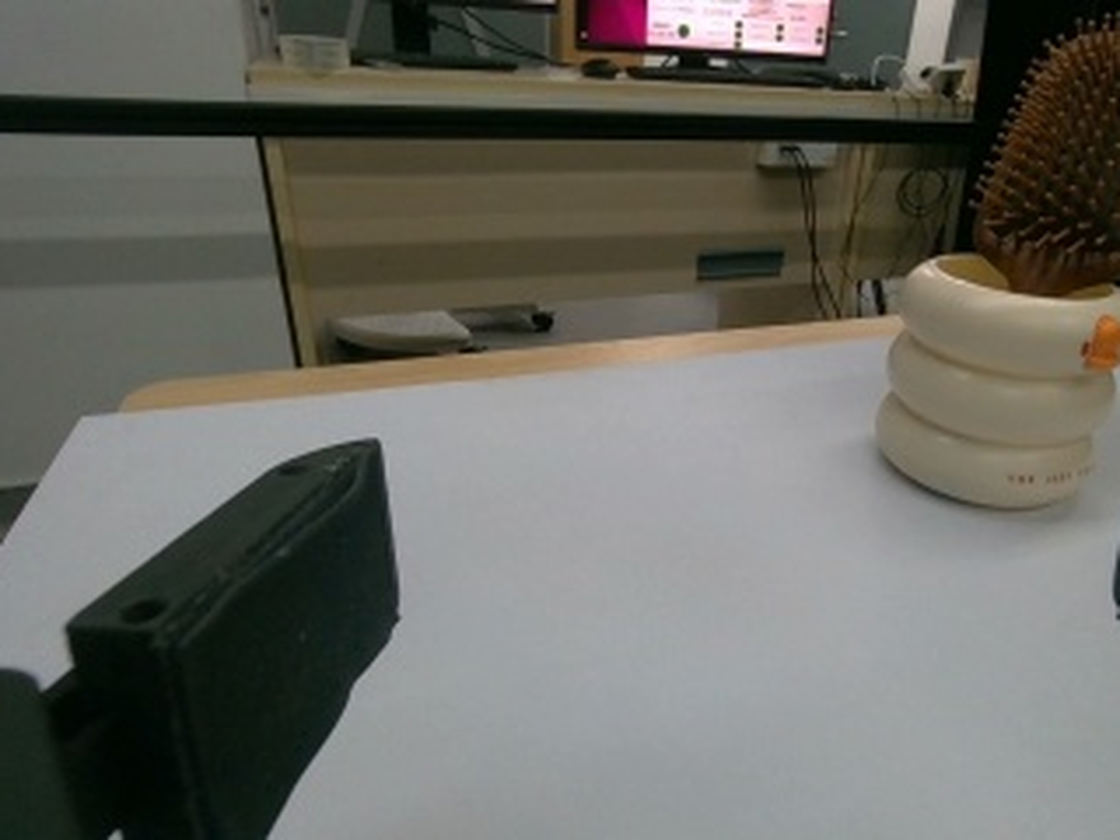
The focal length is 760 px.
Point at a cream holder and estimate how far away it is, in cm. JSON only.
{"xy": [1002, 358], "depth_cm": 31.8}
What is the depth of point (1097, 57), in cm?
34.8
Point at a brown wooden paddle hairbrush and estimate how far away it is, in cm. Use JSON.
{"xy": [1111, 113], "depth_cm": 33.8}
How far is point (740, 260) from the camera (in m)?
1.666
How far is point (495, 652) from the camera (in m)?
0.252
